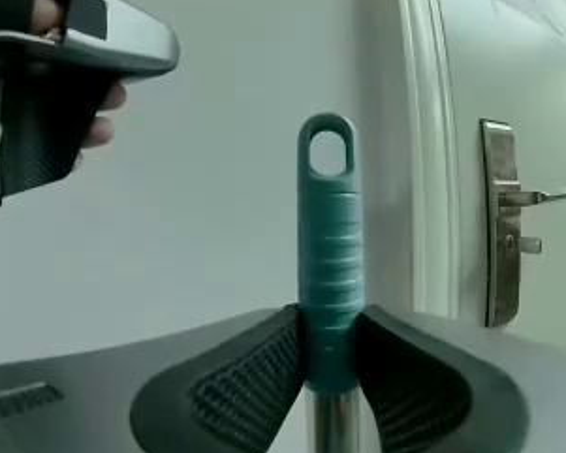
If you measured straight from pixel (354, 350) to pixel (100, 31) with a ruler, what would you get?
From pixel (354, 350) to pixel (100, 31) it is 16.4cm.
Could you estimate how far pixel (147, 36) is from the camera?
The range from the camera to pixel (147, 36) is 11.7cm.
Out of pixel (354, 350) and pixel (314, 61), which is closer in?
Between pixel (314, 61) and pixel (354, 350), the nearer to the camera turns out to be pixel (354, 350).
From the camera, how far is pixel (273, 249)?
Measured from the camera, pixel (273, 249) is 30.2cm away.
